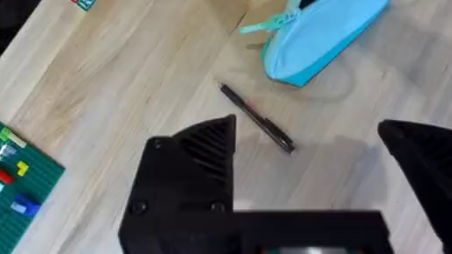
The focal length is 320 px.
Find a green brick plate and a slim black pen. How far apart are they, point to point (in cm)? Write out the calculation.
Green brick plate: pixel (0, 179), depth ≈ 45.1 cm
Slim black pen: pixel (256, 116), depth ≈ 42.7 cm
Difference across the image ≈ 37.0 cm
Depth difference = 45.1 - 42.7 = 2.4 cm
Straight-line distance = √(difference across the image² + depth difference²) = √(37.0² + 2.4²) = 37.1 cm
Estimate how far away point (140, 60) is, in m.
0.48
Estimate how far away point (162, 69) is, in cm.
46.8
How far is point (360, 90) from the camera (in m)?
0.42
